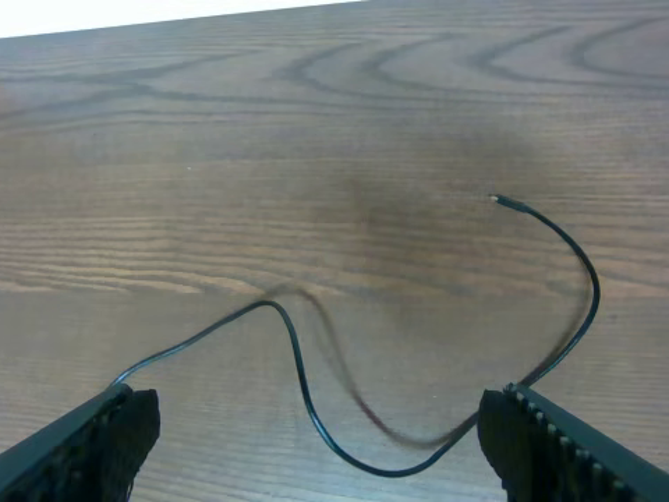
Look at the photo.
**What depth would a depth sensor at the camera report for the point at x=241, y=379? Reply in plain English.**
It's about 384 mm away.

**How far away does the point at x=535, y=366 sit from the point where this was shot? Reply in plain English.**
Somewhere near 359 mm.

**Depth check: which is nearer the camera, the point at x=470, y=156 or the point at x=101, y=456? Reply in plain English.**
The point at x=101, y=456 is closer to the camera.

**What's the depth to the point at x=414, y=321? Reply in plain English.**
The camera is 384 mm from the point at x=414, y=321.

